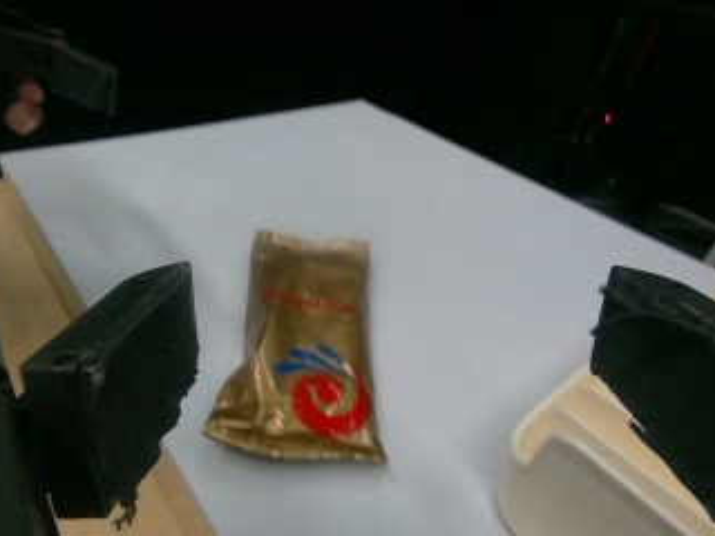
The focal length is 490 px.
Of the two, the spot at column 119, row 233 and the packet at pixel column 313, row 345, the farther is the spot at column 119, row 233.
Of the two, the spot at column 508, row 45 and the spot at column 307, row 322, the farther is the spot at column 508, row 45.
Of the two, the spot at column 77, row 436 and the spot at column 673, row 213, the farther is the spot at column 673, row 213.
